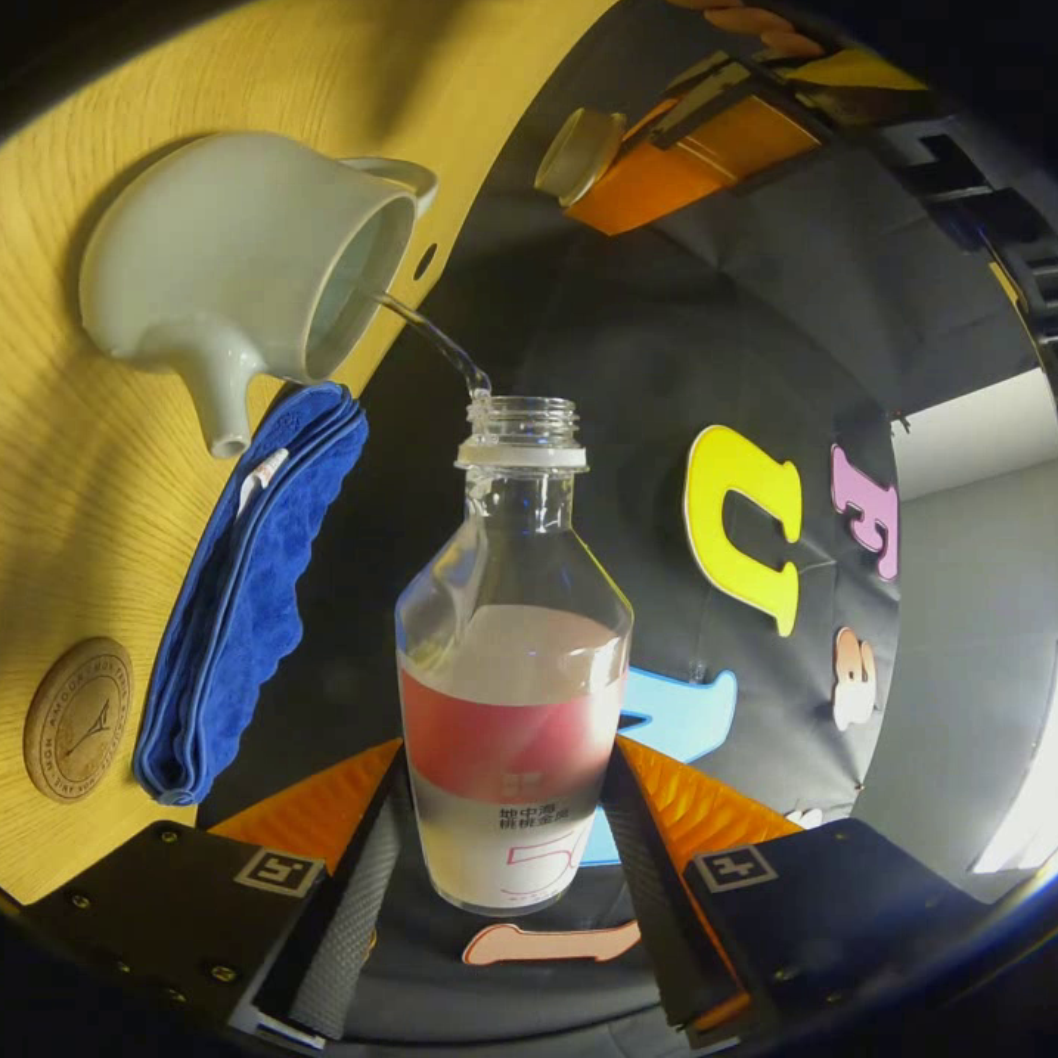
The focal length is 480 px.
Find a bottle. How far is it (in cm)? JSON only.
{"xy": [509, 610], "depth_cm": 9.3}
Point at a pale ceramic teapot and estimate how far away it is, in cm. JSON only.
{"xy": [247, 244], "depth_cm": 6.7}
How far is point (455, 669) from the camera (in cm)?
9.1
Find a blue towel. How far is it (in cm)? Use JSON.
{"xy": [235, 632], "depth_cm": 23.3}
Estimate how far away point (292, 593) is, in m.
0.302
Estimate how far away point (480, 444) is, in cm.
9.6
